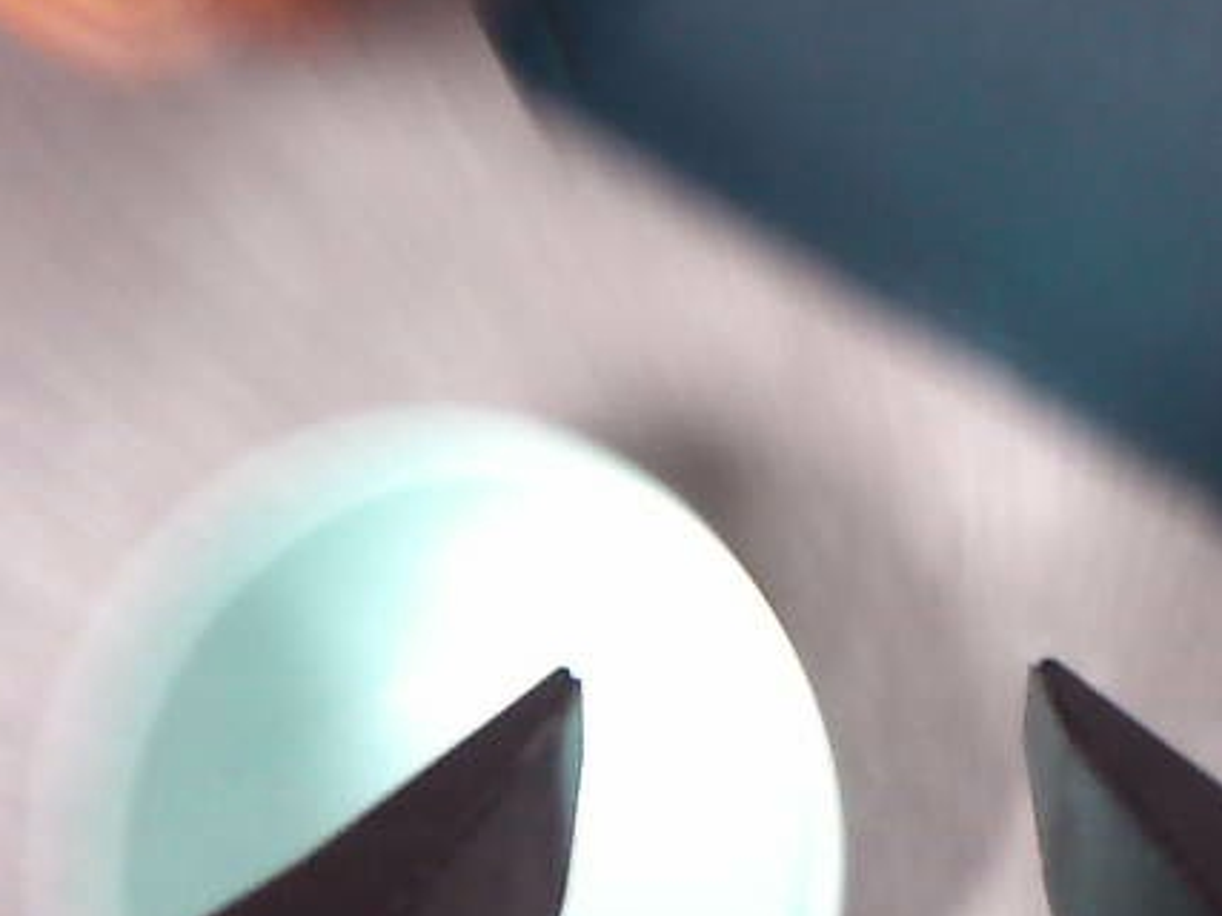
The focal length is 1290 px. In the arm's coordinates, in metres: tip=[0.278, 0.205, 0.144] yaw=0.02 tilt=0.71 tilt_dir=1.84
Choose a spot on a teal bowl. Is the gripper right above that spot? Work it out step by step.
Teal bowl: at (396, 571)
Spot straight below the gripper: (933, 760)
Gap right in the image ≈ -0.089 m
Gap up in the image ≈ 0.030 m
Image right, in the arm's axes = (cos(yaw), sin(yaw)) = (cos(0.02), sin(0.02)) = (1.000, 0.020)
Image up, in the arm's axes = (-sin(yaw), cos(yaw)) = (-0.020, 1.000)
Move = gap right × image right + gap up × image up = -0.089 × (1.000, 0.020) + 0.030 × (-0.020, 1.000) = (-0.090, 0.028) m
Goal = tip + move = (0.278, 0.205) + (-0.090, 0.028) = (0.188, 0.233) m
Distance to move = √((-0.090)² + 0.028²) = 0.094 m
Lined up (within 0.02 m)? 0.094 ≥ 0.02, so no
